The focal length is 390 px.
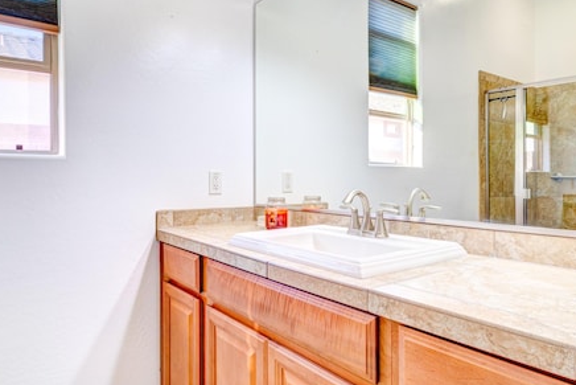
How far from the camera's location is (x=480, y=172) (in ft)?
4.44

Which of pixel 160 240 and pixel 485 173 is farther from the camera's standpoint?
pixel 160 240

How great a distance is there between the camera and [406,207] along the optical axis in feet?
5.16

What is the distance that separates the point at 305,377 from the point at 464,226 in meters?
0.71

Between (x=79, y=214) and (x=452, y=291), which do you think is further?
(x=79, y=214)

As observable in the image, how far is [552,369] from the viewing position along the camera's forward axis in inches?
25.5

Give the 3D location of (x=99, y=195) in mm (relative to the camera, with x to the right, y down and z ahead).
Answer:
(-805, 11, 1588)

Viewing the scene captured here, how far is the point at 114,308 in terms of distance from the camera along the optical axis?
5.39ft

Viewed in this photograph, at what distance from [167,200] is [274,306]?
0.90m

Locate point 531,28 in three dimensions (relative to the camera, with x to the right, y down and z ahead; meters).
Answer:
(0.68, -0.47, 1.22)

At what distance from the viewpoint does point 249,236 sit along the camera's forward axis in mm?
1352

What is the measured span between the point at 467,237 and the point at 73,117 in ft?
4.98

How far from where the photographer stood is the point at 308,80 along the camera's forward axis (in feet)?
6.48

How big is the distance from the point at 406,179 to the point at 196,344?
3.37ft

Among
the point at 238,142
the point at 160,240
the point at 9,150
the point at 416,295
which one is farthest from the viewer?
the point at 238,142

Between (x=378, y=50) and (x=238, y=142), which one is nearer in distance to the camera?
(x=378, y=50)

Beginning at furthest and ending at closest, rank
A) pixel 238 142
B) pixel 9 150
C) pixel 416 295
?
1. pixel 238 142
2. pixel 9 150
3. pixel 416 295

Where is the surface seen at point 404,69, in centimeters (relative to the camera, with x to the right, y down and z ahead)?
(44, -48, 160)

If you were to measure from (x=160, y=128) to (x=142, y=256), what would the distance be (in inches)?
23.1

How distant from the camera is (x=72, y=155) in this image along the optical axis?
4.94ft

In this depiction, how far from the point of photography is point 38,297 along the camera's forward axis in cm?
145

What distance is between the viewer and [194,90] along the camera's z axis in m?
1.87

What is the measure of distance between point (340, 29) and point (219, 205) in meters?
1.01
